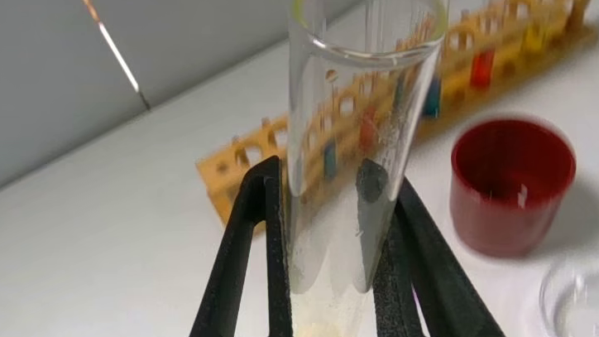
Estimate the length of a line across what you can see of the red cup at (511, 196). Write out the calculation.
Real size: about 10.6 cm
Edge pixels: (509, 256), (515, 118)
Size in the image = sqrt((515 - 509)^2 + (256 - 118)^2) = 138 px
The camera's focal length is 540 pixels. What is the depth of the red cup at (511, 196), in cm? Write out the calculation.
Distance = focal length * real size / size in the image = 540 * 10.6 / 138 = 41.5 cm
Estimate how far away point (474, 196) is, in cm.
37.0
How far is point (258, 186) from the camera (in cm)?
12.1
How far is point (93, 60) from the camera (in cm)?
55.2
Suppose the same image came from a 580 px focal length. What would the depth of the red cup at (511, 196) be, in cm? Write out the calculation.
Distance = focal length * real size / size in the image = 580 * 10.6 / 138 = 44.6 cm
